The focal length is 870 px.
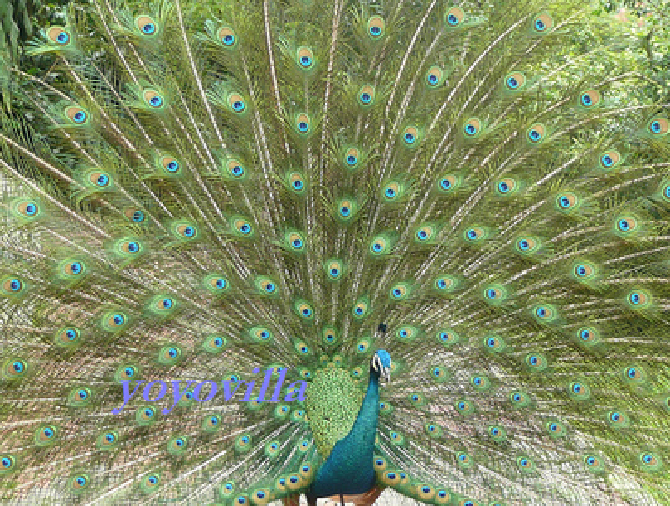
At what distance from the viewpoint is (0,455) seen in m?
3.53

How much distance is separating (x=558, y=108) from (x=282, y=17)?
51.3 inches

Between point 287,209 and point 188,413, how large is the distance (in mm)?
963

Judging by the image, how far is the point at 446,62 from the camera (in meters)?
3.97

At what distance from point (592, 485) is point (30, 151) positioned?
2781mm

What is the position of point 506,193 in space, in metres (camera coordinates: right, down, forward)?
(0.75, -0.26, 3.77)

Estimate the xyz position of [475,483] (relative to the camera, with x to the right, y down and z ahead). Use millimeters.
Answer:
(587, 966, 3630)

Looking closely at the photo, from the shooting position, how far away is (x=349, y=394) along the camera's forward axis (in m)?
3.74

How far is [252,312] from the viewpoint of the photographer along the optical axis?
382cm

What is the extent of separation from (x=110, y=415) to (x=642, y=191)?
2487mm

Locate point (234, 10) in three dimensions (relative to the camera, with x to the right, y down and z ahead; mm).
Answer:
(-435, -1053, 3826)

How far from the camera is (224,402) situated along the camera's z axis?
374 cm

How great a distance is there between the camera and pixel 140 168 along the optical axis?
151 inches

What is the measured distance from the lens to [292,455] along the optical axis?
371cm

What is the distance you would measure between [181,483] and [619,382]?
188cm

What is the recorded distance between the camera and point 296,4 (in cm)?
389

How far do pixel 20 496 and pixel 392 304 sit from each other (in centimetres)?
168

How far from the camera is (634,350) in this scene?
12.1 feet
